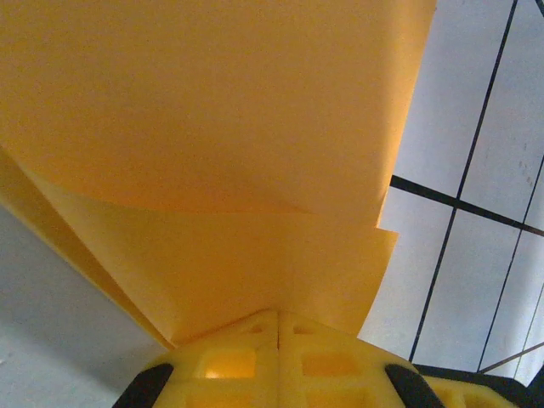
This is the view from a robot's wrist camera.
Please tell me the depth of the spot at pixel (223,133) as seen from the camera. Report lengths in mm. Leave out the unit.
71
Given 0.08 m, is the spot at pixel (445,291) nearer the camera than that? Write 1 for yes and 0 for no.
0
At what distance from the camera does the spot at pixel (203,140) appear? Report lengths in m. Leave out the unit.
0.069
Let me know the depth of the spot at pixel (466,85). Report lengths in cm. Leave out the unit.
13.1
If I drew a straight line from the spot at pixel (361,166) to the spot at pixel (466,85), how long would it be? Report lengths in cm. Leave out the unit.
6.7
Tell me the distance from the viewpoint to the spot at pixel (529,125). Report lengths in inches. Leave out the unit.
7.1
